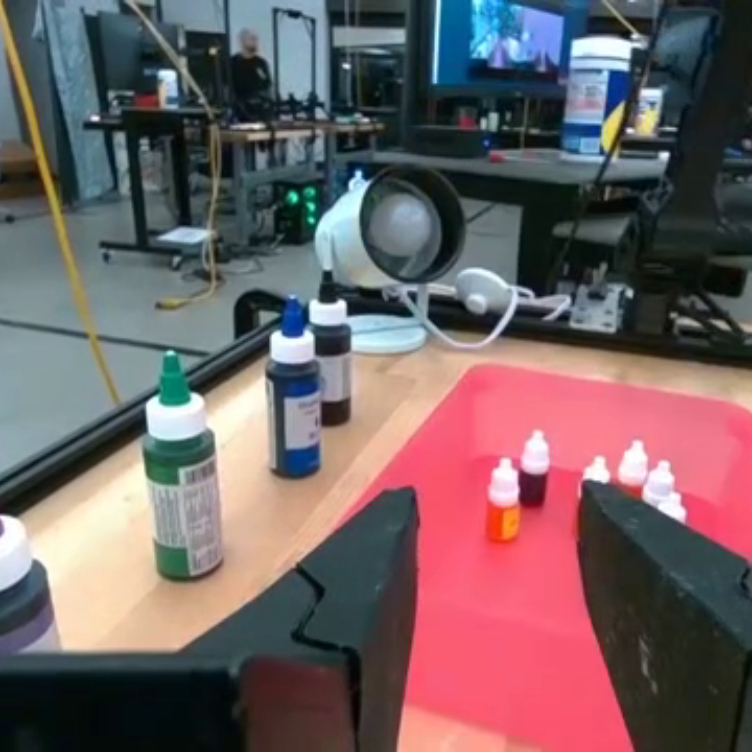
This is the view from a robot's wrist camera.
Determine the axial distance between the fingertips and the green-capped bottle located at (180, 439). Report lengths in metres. 0.194 metres
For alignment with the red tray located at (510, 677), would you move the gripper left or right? right
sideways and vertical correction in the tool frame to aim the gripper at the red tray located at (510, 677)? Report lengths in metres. right: 0.021 metres; down: 0.142 metres
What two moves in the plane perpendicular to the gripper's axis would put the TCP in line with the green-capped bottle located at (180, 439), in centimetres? left: 12.9 centimetres; down: 7.8 centimetres
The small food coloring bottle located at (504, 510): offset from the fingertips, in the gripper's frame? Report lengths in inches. right: 1.2 inches; down: 5.5 inches; forward: 9.3 inches
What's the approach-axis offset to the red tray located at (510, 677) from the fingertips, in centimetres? 11.2 centimetres
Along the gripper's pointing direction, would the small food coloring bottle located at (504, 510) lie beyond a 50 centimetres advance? no
